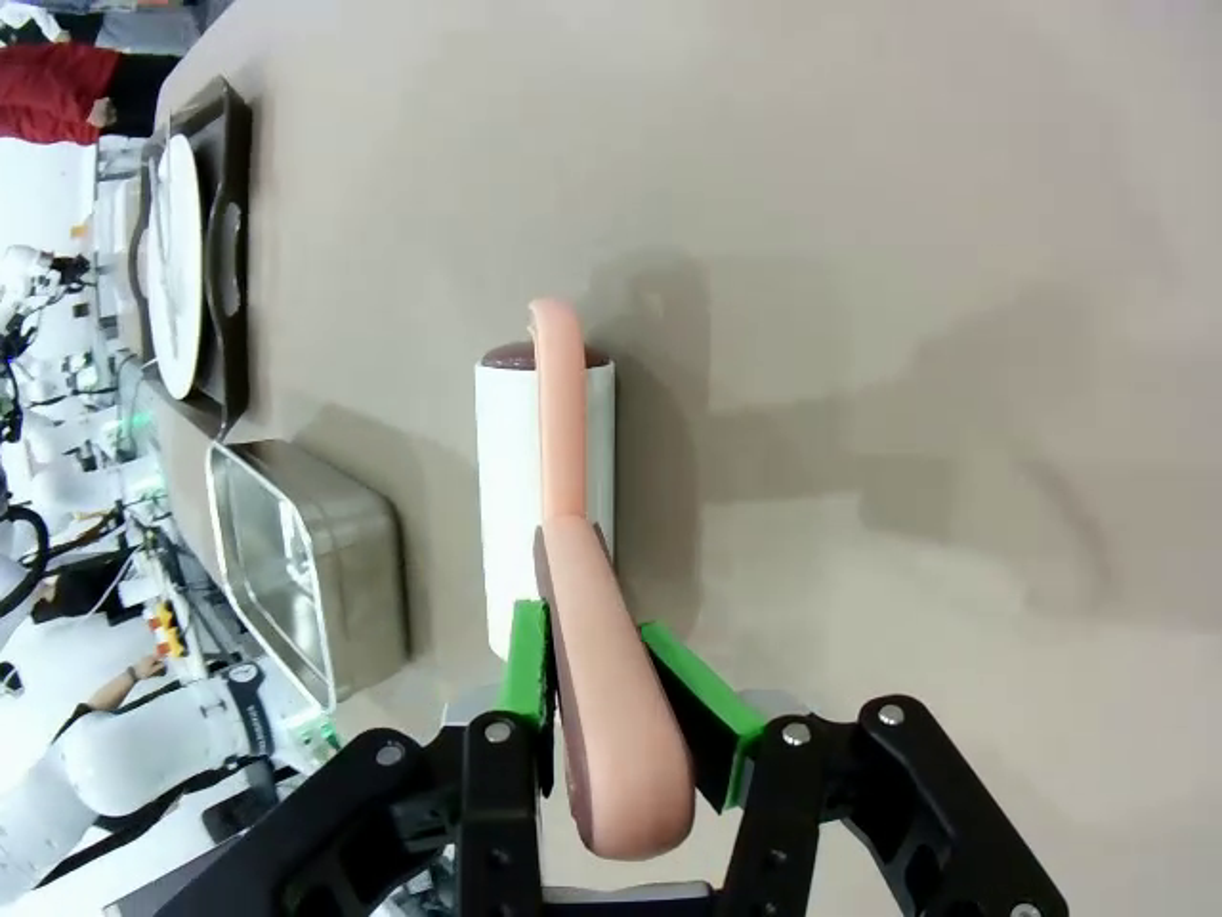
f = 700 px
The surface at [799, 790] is 10 centimetres above the table.
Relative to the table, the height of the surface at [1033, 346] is 0 centimetres.
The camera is 17 centimetres above the table.
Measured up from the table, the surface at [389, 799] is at 14 centimetres.
